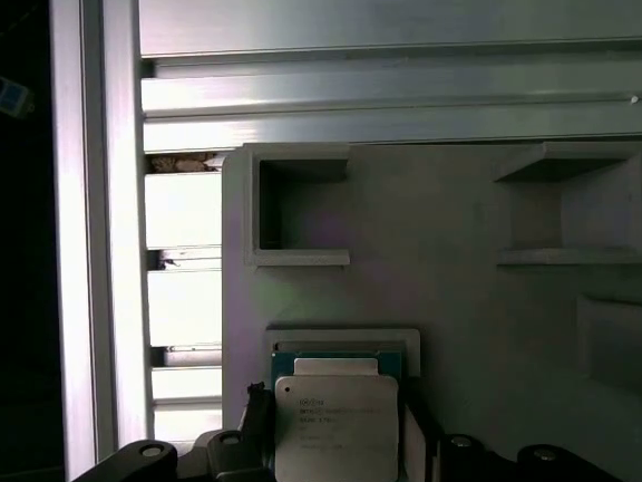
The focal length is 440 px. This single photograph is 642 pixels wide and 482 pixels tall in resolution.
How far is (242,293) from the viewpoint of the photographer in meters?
0.175

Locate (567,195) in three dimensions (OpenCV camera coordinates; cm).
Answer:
(9.4, -1.7, 17.1)

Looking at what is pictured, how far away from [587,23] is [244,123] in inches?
5.81

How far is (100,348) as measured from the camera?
0.178m

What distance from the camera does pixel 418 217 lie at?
6.92 inches

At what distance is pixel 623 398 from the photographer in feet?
0.572

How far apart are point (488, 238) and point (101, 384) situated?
0.551 feet

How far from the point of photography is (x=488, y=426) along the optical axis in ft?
0.568

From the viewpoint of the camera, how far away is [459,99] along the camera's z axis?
18.5 cm

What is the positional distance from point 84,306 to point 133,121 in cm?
7.9

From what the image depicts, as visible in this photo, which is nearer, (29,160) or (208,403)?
(208,403)

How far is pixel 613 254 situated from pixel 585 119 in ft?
0.247

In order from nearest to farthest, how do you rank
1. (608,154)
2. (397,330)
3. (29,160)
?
(608,154) → (397,330) → (29,160)

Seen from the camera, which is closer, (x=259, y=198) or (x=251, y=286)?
(x=259, y=198)

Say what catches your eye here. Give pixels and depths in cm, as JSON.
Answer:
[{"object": "cpu", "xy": [337, 430], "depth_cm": 14.7}]

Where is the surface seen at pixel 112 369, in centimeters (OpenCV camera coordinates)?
(-8.7, 5.4, 17.9)

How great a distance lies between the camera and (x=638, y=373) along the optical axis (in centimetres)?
14.5

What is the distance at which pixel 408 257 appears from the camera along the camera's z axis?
175mm
